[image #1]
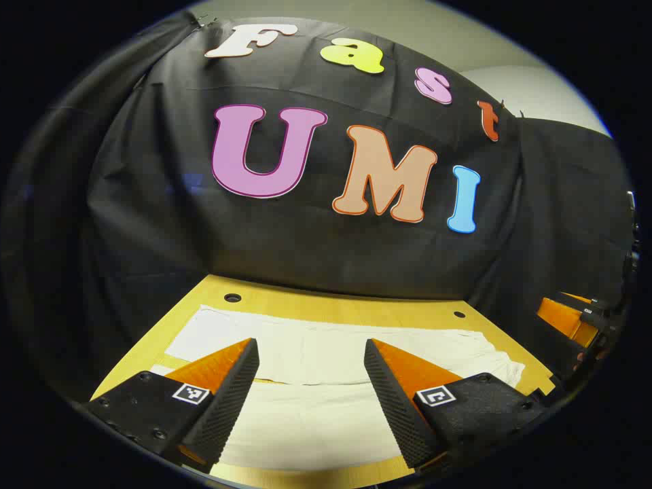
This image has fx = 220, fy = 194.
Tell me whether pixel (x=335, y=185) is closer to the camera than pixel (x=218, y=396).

No.

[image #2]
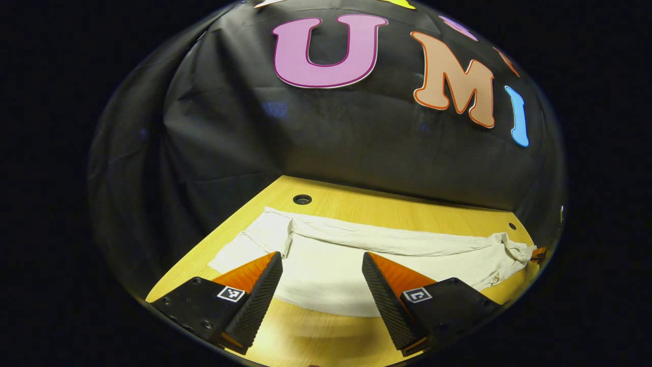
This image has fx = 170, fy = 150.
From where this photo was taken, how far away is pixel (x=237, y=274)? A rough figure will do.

9 cm.

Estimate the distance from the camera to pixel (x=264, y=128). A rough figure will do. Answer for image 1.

41 cm.

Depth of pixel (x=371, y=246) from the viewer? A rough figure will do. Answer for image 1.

56 cm.

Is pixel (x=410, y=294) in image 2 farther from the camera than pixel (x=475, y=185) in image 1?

No.

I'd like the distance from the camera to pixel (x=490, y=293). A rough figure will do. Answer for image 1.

56 cm.

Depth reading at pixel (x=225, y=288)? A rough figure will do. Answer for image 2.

6 cm.

